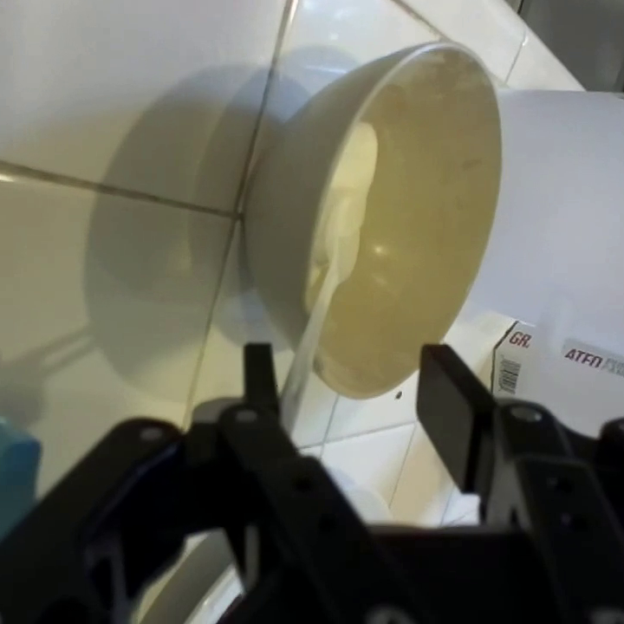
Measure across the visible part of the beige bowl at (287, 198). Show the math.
Actual size ≈ 11.9 cm
Opposite edges: (370, 61), (374, 396)
Size in pixels = √((374 − 370)² + (396 − 61)²) = 335 px
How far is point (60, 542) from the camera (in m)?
0.090
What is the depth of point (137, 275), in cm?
21.7
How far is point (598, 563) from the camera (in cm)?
7.8
